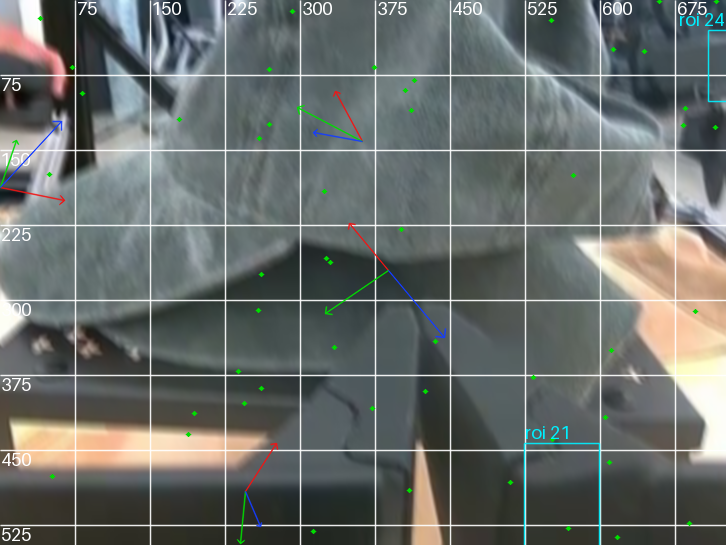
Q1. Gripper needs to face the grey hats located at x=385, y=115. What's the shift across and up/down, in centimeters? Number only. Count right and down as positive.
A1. [-0.5, -2.5]

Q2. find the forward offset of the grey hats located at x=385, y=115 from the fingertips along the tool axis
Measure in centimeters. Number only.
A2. 5.4

